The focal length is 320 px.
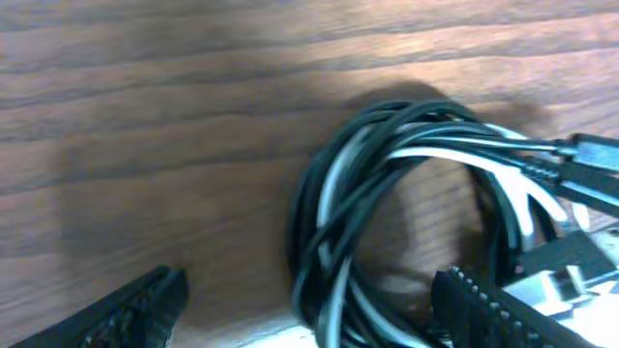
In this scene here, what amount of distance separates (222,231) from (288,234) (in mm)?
21

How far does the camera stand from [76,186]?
94 millimetres

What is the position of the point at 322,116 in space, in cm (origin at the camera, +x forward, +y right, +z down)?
(10.8, 0.4, -2.0)

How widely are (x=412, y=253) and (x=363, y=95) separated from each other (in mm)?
60

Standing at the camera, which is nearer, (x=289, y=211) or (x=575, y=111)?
(x=289, y=211)

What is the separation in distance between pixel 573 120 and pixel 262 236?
13.2 centimetres

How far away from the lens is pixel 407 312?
4.43 inches

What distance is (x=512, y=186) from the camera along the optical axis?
102 mm

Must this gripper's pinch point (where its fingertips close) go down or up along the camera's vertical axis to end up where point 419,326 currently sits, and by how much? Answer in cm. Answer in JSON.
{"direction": "down", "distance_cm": 1.9}

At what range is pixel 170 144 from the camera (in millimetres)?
99

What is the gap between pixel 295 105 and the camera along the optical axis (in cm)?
10.6

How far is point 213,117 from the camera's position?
0.332 ft

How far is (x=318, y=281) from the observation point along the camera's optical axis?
0.306 feet

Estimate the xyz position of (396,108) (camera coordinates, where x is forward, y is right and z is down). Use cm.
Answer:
(10.6, 2.8, -2.2)

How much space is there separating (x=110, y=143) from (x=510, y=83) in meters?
0.144

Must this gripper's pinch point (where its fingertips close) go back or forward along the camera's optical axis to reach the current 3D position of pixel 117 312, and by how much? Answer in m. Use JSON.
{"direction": "back", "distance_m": 0.030}

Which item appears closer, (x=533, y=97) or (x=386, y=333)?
(x=386, y=333)

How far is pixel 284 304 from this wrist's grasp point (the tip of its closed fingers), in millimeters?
16

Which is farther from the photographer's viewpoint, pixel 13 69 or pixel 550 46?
pixel 550 46

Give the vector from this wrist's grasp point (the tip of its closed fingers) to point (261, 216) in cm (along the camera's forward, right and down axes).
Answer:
(0.8, -1.6, -2.0)

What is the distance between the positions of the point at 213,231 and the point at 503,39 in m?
0.130

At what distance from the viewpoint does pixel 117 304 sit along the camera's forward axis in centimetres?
6.8

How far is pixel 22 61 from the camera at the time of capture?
0.091m

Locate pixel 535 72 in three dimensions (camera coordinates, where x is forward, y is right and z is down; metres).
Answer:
(0.124, 0.089, -0.041)

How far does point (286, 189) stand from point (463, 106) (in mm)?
66
